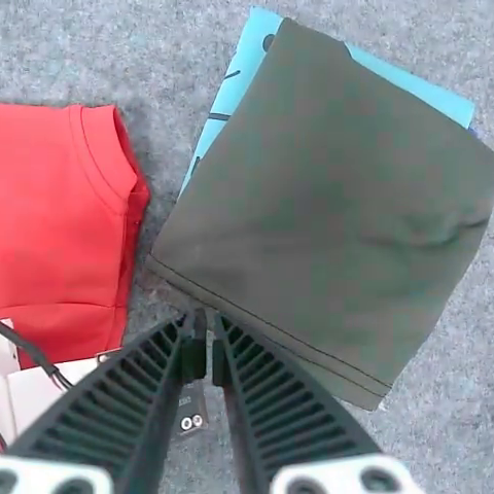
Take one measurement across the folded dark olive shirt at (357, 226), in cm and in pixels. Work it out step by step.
Real span ~ 16.8 cm
Opposite edges: (193, 157), (464, 272)
Span in the image = sqrt((464 - 193)**2 + (272 - 157)**2) = 294 px
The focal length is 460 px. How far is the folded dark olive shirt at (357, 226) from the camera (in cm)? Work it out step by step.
Distance = focal length * real span / span in the image = 460 * 16.8 / 294 = 26.3 cm
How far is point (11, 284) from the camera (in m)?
0.257
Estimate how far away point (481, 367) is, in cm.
33.4
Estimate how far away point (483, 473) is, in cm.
32.9
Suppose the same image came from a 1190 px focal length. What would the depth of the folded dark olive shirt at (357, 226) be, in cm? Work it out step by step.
Distance = focal length * real span / span in the image = 1190 * 16.8 / 294 = 68.0 cm
